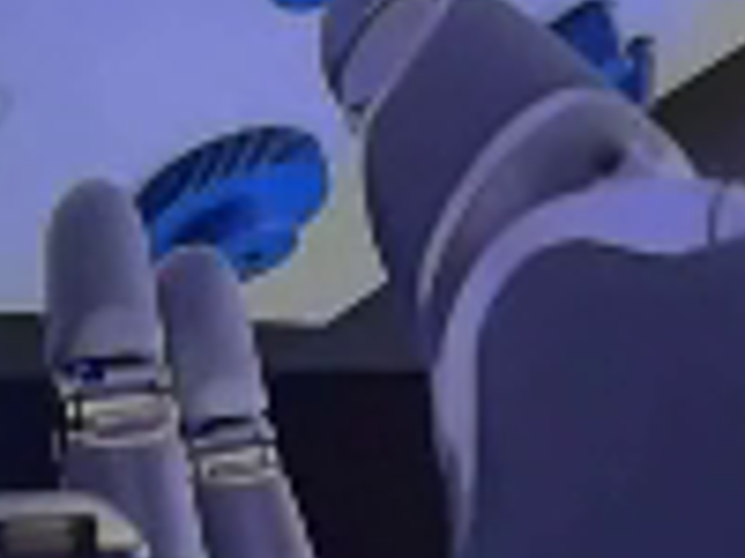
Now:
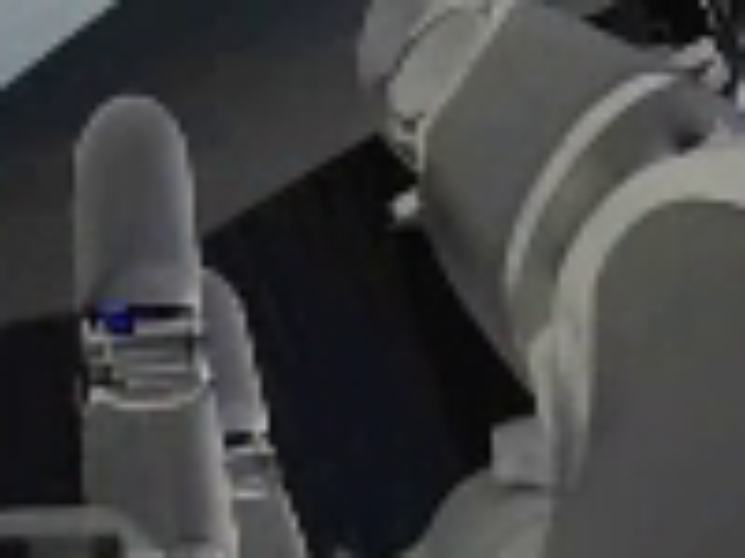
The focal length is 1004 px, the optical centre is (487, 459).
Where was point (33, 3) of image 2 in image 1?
[726, 26]
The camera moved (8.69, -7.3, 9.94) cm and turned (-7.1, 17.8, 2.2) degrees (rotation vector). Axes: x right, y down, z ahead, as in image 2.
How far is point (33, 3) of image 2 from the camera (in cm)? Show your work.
In image 1: (726, 26)
Lens distortion: too large to triangulate
Estimated depth ≈ 22.3 cm
